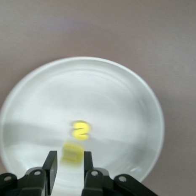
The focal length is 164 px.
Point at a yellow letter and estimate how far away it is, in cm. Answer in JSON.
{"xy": [71, 152], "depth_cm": 19.1}
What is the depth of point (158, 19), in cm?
19.2
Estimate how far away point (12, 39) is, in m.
0.187
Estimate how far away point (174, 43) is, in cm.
20.1
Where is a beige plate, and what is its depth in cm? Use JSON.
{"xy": [30, 84], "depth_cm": 18.1}
